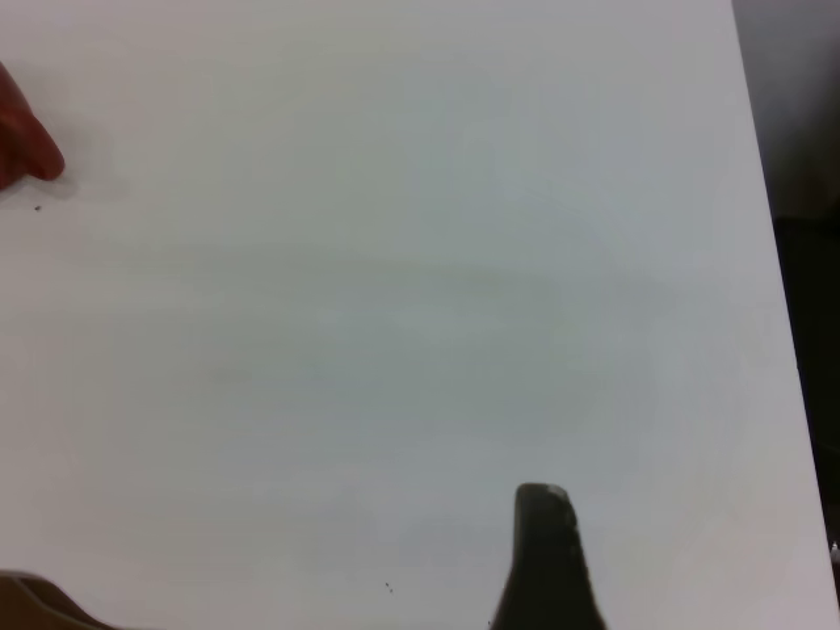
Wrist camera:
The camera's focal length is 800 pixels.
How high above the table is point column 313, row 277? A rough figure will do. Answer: Around 0 cm.
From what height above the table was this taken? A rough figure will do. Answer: Around 46 cm.
